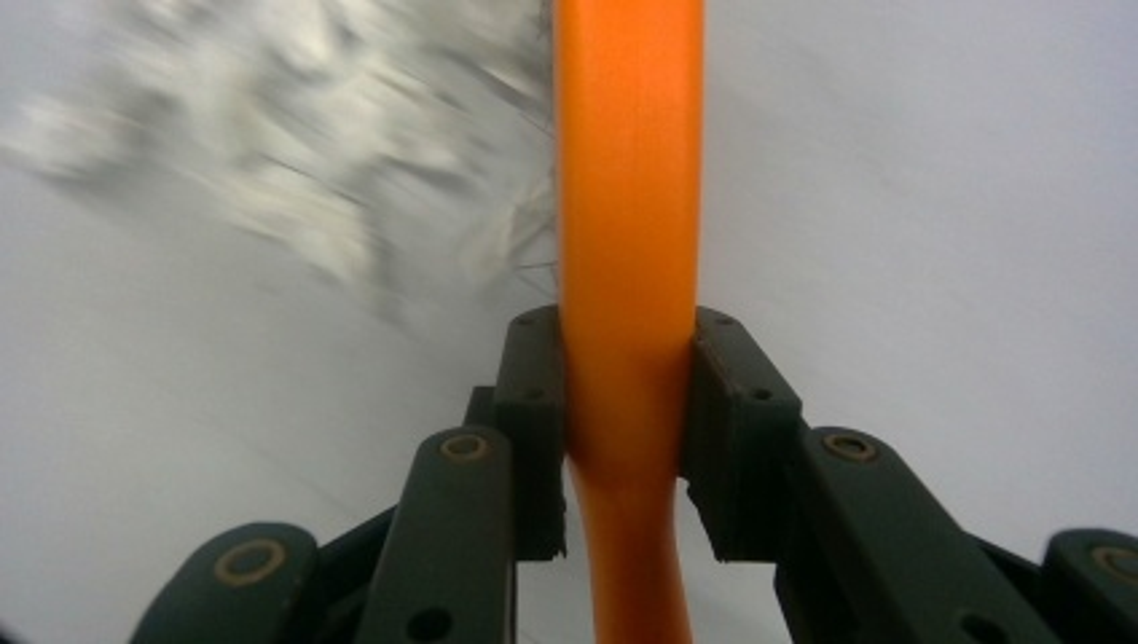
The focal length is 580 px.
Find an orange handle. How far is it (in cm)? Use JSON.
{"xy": [629, 41], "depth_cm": 8.3}
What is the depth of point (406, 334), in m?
0.17
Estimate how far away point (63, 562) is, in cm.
18.8
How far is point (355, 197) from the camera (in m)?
0.16
